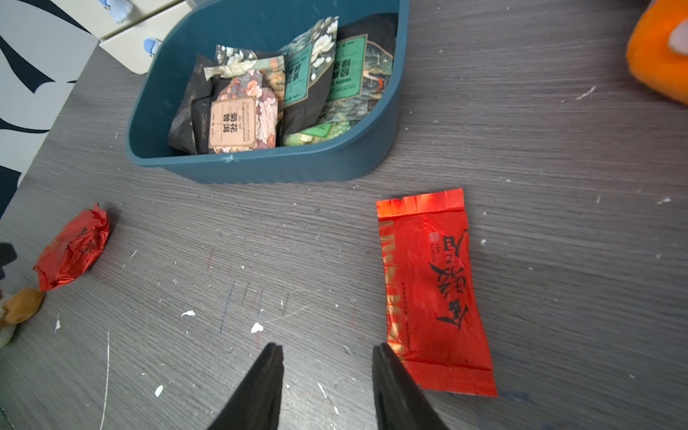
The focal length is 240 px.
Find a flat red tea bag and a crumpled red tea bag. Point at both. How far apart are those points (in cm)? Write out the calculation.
Flat red tea bag: at (432, 297), depth ≈ 14.1 cm
Crumpled red tea bag: at (72, 249), depth ≈ 26.8 cm
Gap across the image ≈ 34.8 cm
Depth gap = 26.8 − 14.1 = 12.7 cm
Straight-line distance = √(gap across the image² + depth gap²) = √(34.8² + 12.7²) = 37.0 cm
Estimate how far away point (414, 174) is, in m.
0.179
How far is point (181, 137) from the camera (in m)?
0.231
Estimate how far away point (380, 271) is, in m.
0.168
